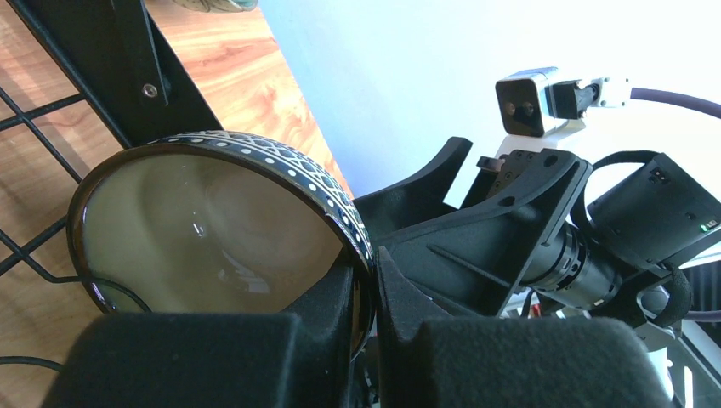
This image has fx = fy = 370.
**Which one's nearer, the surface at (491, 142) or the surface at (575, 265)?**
The surface at (575, 265)

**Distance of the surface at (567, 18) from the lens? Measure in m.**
0.491 m

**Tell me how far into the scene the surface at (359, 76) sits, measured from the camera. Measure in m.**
0.543 m

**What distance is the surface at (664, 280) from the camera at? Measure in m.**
0.255 m

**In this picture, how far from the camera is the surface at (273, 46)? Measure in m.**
0.461 m

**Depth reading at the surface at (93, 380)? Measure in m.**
0.031 m

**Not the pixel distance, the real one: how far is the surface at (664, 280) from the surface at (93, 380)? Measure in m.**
0.326 m

